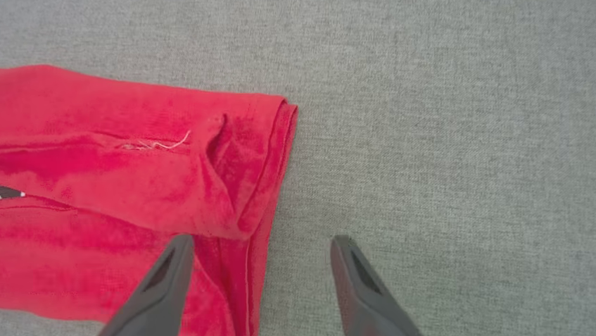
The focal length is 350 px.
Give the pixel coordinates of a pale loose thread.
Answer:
(157, 145)

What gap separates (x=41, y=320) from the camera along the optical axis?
0.169 metres

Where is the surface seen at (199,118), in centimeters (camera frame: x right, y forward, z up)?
(-4.9, 16.9, 2.4)

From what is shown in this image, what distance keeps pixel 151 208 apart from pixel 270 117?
2.77 inches

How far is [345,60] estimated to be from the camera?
0.192 metres

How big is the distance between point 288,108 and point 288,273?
81 mm

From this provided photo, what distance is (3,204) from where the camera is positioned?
170mm

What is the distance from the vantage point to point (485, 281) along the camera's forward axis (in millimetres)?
161

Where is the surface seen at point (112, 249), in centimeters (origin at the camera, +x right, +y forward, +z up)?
(-9.3, 16.2, -4.0)

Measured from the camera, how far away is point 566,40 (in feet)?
0.630

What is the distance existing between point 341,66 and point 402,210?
0.266 ft

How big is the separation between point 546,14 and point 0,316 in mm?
341

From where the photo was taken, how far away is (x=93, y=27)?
208 millimetres

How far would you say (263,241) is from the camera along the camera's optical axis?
0.159 metres

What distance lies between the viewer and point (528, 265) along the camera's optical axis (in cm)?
16.2
